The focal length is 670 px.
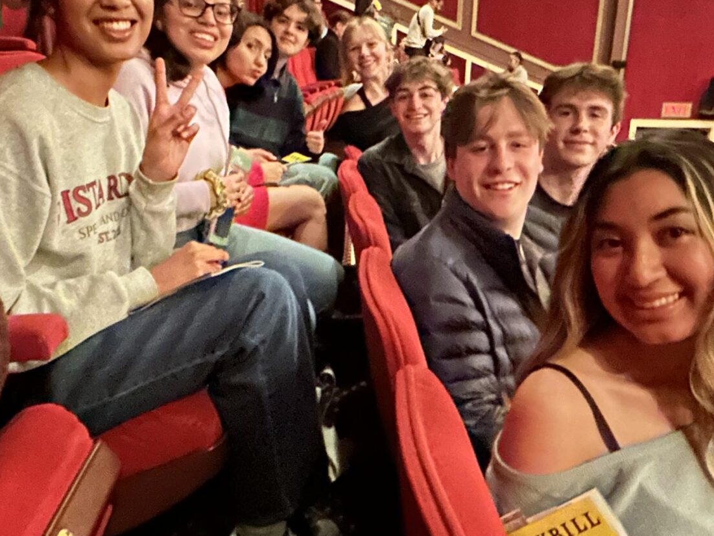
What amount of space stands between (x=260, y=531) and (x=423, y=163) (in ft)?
4.17

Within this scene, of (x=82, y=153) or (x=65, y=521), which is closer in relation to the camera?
(x=65, y=521)

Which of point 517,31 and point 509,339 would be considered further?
point 517,31

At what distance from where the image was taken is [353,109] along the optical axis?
3083mm

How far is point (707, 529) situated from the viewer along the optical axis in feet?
2.22

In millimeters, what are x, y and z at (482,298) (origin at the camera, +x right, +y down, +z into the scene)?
(230, 53, 1215)

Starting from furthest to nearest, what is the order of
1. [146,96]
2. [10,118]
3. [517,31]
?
[517,31] → [146,96] → [10,118]

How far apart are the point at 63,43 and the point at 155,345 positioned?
52 cm

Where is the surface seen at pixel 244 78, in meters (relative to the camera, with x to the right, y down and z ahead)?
(-0.41, -0.69, 2.41)

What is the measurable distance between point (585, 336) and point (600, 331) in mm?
21

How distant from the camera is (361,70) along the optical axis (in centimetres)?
293

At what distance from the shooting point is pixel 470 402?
1.19m

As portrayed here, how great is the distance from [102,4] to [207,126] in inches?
28.6

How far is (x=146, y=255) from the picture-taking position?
1284 mm

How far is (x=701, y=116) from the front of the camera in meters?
7.44

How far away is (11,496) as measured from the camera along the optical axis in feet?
2.13

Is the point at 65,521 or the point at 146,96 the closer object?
the point at 65,521

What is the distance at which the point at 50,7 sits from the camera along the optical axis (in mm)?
1106

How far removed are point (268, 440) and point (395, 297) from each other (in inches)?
13.8

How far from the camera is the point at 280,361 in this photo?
1146mm

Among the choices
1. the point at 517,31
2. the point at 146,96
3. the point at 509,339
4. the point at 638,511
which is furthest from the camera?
the point at 517,31

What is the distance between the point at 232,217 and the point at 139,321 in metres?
0.65

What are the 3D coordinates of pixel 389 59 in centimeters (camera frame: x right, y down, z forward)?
(15, -95, 297)
